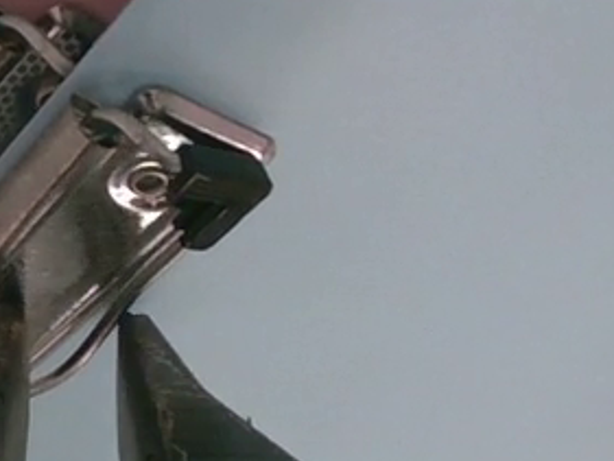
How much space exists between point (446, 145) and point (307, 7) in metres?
0.035

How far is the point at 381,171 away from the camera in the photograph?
0.498 ft

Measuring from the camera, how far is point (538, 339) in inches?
7.55

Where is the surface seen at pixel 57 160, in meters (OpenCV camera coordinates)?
(-0.033, -0.009, 0.120)

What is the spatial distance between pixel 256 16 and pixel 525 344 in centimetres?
9.5

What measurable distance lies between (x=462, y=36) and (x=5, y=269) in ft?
0.233

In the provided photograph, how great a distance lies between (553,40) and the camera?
0.138 m

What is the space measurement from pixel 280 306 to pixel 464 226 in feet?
0.114

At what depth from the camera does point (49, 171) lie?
121mm

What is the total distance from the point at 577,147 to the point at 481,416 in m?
0.076

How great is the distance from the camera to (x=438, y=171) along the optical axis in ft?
0.504

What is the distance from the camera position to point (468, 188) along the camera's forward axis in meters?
0.158

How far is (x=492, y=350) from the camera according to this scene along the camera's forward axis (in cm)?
19.3

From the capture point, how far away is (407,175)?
154 millimetres

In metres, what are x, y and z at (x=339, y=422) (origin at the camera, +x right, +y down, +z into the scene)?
(0.006, 0.041, 0.206)

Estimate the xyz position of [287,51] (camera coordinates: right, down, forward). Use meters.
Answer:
(-0.003, -0.025, 0.132)

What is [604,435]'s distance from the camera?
8.76 inches
